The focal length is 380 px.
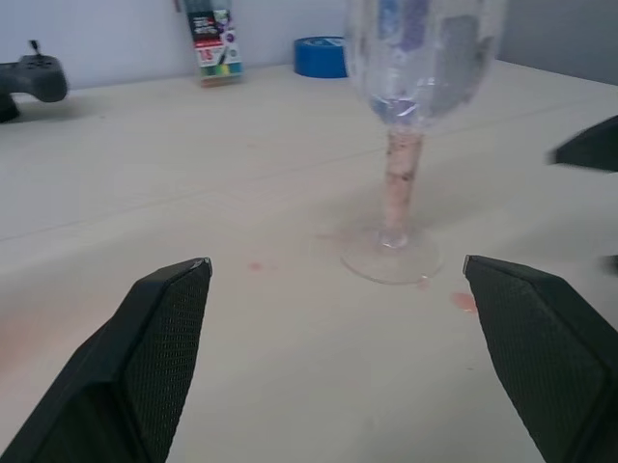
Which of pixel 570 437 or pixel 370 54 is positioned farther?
pixel 370 54

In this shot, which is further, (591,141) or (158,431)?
(591,141)

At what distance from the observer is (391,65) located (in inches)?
6.57

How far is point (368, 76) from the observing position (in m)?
0.176

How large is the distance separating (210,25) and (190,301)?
561 millimetres

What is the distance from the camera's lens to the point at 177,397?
77 millimetres

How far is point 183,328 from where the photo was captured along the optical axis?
0.082m

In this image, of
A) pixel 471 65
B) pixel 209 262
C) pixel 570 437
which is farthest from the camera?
pixel 471 65

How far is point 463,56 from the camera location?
160 mm

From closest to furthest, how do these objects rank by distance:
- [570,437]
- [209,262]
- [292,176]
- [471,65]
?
1. [570,437]
2. [209,262]
3. [471,65]
4. [292,176]

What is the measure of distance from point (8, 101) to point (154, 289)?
1.611ft

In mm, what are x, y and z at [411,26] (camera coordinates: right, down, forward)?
(41, -85, 154)

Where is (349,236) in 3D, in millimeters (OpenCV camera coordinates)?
(27, 3, 261)

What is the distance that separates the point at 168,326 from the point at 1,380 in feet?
0.512

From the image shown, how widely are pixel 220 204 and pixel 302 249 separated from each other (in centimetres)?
8.5

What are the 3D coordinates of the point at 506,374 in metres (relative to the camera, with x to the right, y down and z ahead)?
(0.043, 0.032, 0.084)

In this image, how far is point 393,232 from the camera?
252mm

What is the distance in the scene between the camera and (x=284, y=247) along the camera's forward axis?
0.252 metres

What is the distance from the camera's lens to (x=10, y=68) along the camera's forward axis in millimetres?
413

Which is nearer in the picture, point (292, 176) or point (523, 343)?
point (523, 343)

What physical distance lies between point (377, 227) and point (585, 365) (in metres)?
0.211

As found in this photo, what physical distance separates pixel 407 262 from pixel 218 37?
0.470 m

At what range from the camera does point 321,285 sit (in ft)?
0.732
